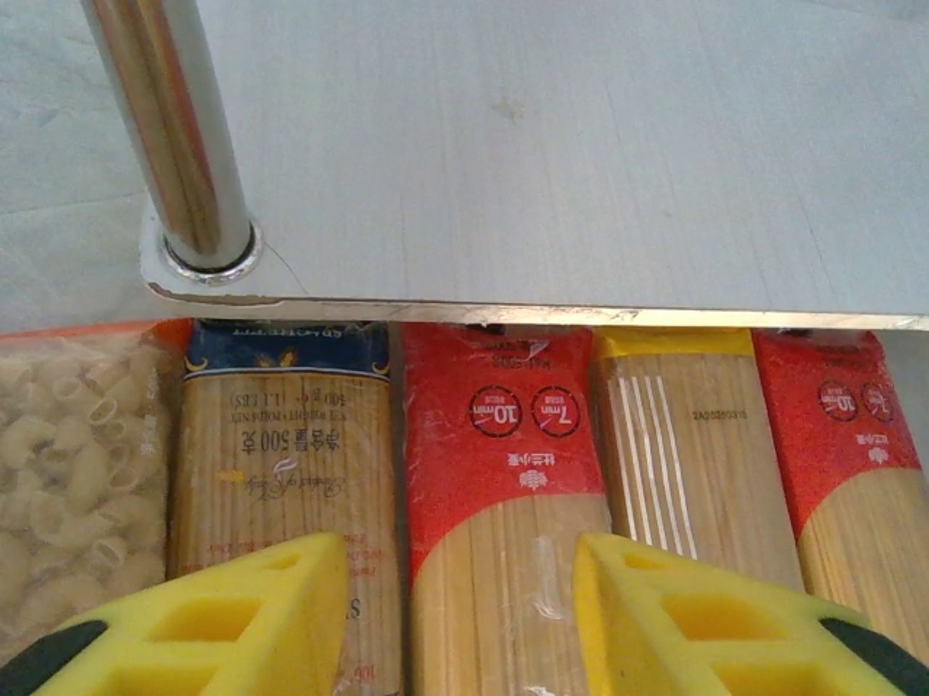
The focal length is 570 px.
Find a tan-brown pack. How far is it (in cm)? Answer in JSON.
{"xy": [283, 435], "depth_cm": 20.2}
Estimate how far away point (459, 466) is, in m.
0.215
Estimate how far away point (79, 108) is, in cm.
25.5
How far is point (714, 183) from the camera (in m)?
0.246
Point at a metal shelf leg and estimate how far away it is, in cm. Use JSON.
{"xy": [167, 131], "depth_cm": 13.3}
